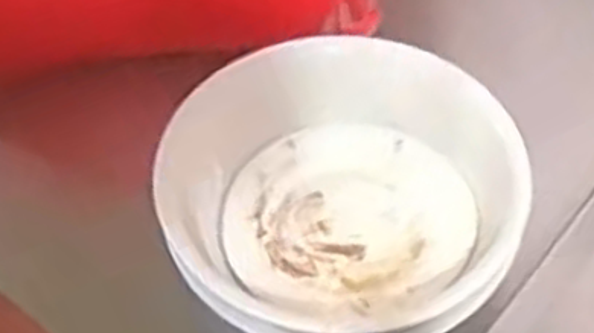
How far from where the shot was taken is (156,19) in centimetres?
100.1

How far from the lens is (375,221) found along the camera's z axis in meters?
0.816

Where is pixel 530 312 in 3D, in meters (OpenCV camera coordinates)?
(0.173, 0.108, 0.775)

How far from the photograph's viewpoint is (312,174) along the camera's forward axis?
87.0 cm

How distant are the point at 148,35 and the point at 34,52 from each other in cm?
11.3

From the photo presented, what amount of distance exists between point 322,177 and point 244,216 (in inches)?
3.40

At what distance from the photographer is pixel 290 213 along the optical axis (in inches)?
32.81

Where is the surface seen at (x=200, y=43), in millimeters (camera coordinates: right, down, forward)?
(-91, -117, 1010)

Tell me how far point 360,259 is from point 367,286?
2.6cm

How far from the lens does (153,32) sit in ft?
3.322

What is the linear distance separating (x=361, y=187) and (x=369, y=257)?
2.74 inches

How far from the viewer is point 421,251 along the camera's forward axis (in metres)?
0.792

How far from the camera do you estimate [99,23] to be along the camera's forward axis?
1008 mm

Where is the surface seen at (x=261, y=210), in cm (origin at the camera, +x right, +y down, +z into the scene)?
(-2.8, 3.5, 83.0)

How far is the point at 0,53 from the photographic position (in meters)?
1.028

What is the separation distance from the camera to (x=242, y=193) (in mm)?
823
